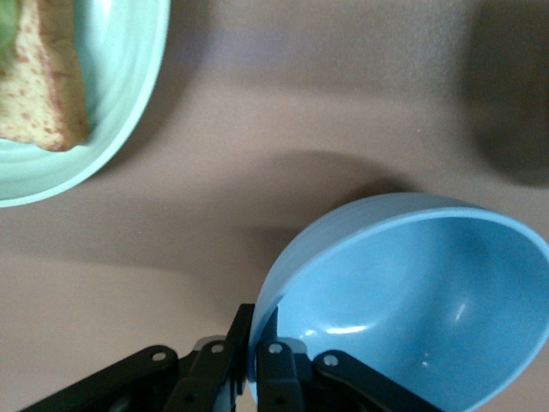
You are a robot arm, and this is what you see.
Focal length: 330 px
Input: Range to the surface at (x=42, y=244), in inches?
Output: Around 8 inches.
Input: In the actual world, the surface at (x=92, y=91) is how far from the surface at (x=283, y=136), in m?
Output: ~0.08 metres
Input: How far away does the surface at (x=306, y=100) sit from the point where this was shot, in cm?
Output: I'd say 15 centimetres.
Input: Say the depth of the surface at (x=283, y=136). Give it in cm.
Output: Roughly 16 centimetres.
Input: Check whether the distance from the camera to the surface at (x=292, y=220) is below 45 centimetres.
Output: yep
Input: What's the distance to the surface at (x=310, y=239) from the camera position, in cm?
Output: Depth: 13 centimetres.
